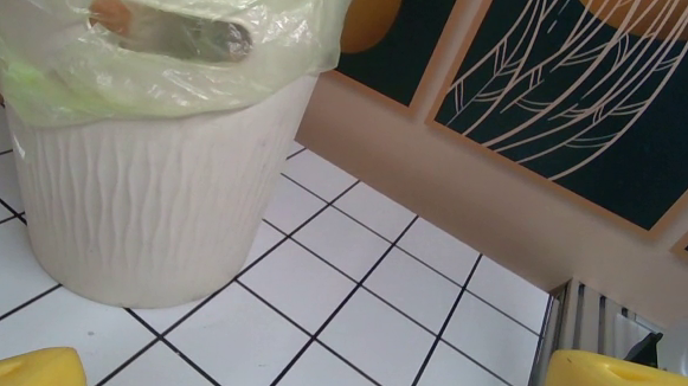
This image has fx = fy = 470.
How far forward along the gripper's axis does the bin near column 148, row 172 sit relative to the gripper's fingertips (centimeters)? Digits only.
21
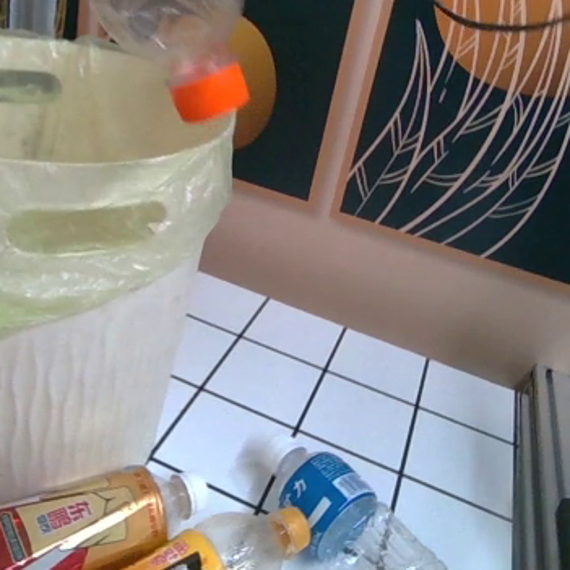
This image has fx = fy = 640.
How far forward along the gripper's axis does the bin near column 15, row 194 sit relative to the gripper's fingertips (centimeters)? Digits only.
22
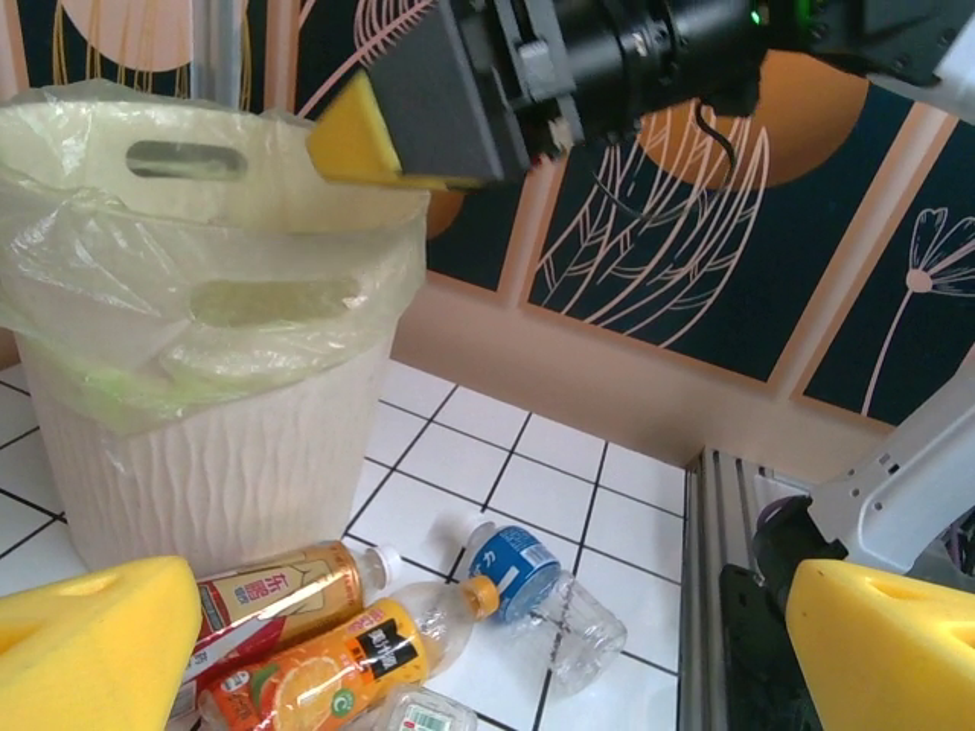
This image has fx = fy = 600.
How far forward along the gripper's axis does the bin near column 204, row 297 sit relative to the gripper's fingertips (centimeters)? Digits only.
21
